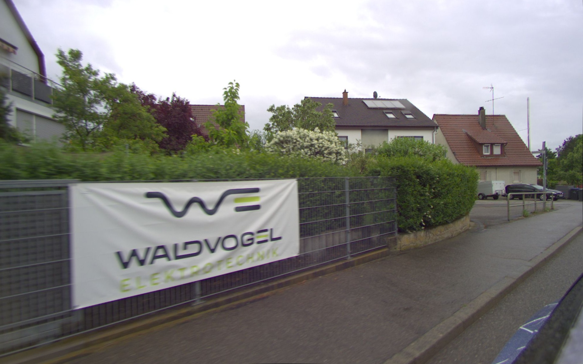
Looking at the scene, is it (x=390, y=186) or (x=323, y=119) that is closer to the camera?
(x=390, y=186)

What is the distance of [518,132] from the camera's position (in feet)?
115

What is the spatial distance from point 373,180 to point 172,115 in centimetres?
1145

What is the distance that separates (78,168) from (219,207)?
4.48 ft

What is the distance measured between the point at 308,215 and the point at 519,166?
1459 inches

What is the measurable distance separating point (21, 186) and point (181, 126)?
1330cm

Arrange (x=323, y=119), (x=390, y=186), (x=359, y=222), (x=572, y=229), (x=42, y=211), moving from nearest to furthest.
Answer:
1. (x=42, y=211)
2. (x=390, y=186)
3. (x=359, y=222)
4. (x=572, y=229)
5. (x=323, y=119)

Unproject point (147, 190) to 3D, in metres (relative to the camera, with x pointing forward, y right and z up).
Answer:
(2.81, -1.31, -0.11)

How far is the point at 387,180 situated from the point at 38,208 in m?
5.51

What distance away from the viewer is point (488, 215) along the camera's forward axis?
1305 centimetres

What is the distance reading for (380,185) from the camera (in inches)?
222

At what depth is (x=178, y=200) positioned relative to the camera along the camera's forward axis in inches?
119

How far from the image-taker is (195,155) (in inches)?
156

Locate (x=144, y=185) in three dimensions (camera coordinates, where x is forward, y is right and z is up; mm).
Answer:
(2826, -1346, -67)

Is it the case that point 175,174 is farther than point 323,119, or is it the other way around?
point 323,119

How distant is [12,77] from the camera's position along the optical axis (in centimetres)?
499

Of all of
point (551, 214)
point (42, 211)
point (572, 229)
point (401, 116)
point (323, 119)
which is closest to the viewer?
point (42, 211)

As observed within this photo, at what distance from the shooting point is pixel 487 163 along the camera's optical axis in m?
31.3

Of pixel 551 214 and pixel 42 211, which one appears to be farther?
pixel 551 214

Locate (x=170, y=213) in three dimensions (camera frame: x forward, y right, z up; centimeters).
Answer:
(297, -115, -33)

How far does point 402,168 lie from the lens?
573cm

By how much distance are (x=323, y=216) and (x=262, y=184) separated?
1761mm

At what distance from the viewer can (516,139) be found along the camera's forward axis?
3433 centimetres
